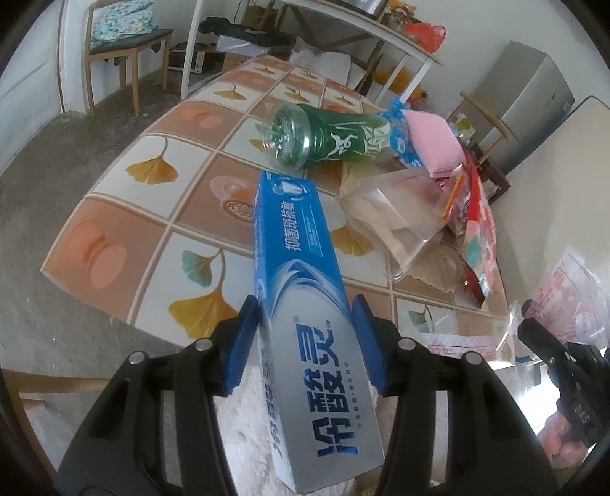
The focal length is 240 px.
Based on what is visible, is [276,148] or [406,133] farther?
[406,133]

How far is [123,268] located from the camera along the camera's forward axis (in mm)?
124

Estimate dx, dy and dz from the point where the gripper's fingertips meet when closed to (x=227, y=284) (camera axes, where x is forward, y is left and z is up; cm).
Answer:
(2.1, 5.3, 0.6)

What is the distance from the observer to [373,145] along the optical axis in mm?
253

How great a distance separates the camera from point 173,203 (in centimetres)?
16.4

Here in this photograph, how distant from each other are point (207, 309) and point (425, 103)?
2.228 meters

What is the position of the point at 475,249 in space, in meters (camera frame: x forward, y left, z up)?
(0.197, -0.176, -0.007)

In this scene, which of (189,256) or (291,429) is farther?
(189,256)

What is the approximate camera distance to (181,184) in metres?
0.175

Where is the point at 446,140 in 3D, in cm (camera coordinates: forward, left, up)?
(26.4, -19.7, 14.4)

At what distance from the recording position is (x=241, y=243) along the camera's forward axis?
0.173m

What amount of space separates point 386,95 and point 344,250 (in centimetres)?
183.5

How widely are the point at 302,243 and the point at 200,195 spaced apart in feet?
0.342

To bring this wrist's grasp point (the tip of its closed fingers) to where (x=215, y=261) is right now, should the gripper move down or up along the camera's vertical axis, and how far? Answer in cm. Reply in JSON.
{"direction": "up", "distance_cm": 2.1}

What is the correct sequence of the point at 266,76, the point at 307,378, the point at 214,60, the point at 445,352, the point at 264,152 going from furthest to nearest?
the point at 214,60, the point at 266,76, the point at 264,152, the point at 445,352, the point at 307,378

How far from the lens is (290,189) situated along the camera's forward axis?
16.7 cm

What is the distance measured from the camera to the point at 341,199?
245mm

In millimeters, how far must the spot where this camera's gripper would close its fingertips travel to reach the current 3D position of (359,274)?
83

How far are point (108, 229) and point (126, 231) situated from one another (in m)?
0.017

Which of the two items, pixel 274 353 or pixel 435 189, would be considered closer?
pixel 274 353

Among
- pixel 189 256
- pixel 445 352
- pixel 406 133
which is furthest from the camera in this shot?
pixel 406 133

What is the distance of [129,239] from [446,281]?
0.318 metres

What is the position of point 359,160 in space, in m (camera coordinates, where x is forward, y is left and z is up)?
(0.265, -0.064, 0.100)

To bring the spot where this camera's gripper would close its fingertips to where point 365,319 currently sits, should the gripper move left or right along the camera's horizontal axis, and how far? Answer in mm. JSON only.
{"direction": "right", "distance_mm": 27}

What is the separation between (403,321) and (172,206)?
0.217 meters

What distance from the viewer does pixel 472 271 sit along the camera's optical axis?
0.647 feet

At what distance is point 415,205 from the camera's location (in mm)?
209
